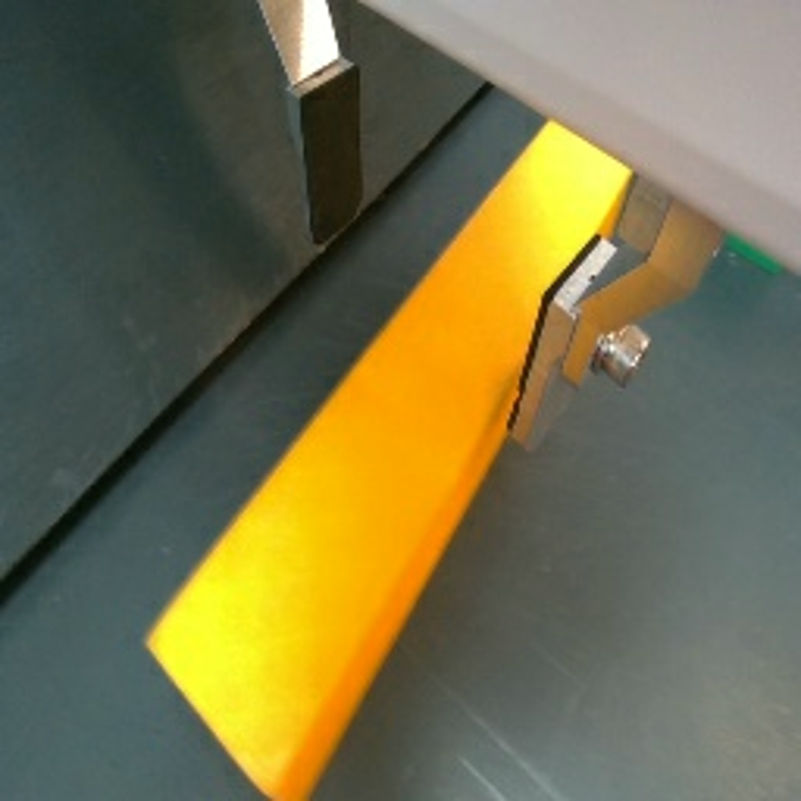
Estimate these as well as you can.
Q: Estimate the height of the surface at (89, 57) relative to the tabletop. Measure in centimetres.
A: 6.8 centimetres
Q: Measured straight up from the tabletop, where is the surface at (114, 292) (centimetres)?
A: 3.3 centimetres
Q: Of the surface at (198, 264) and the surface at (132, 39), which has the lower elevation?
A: the surface at (198, 264)
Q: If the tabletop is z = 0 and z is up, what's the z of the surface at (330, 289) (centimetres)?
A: 0.0 centimetres
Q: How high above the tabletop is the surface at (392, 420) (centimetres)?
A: 3.6 centimetres
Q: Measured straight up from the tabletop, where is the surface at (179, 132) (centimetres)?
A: 4.9 centimetres
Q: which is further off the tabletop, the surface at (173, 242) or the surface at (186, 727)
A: the surface at (173, 242)
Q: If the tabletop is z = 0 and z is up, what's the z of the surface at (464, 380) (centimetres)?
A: 3.6 centimetres
